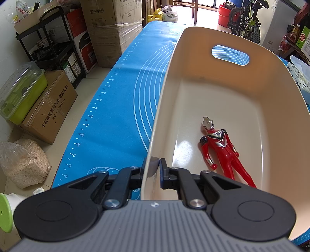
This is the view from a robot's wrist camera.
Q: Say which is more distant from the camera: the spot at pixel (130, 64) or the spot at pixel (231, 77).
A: the spot at pixel (130, 64)
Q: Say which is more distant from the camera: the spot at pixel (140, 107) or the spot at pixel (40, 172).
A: the spot at pixel (40, 172)
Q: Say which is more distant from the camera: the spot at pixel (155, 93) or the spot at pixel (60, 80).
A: the spot at pixel (60, 80)
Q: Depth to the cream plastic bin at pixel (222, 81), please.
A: 10.8 in
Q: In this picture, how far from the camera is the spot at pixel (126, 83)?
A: 11.2 in
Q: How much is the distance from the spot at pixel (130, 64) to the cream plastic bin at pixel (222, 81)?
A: 8.4 in
